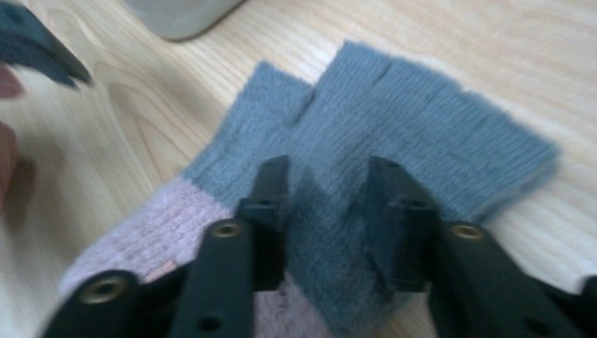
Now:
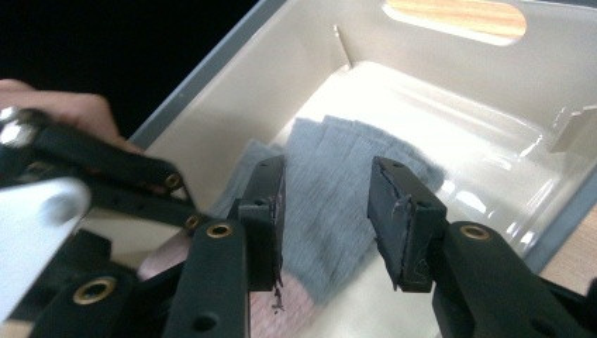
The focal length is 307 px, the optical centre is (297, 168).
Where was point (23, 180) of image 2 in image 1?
moved
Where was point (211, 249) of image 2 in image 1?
on the gripper
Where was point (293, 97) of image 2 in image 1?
out of view
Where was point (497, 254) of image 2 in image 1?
on the gripper
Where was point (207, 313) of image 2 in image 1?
on the gripper
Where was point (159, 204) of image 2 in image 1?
moved
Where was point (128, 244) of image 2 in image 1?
out of view
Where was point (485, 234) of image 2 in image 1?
on the gripper
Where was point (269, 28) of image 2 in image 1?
out of view
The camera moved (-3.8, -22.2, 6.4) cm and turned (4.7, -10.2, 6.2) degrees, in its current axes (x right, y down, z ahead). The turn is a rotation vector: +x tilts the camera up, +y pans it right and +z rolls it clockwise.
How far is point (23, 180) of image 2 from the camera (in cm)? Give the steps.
Same point in image 1: it moved, so can't triangulate
Depth by eye: about 10.4 cm
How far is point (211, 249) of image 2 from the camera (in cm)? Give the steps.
Same point in image 1: it moves with the camera, so can't triangulate
Depth by eye: about 6.4 cm
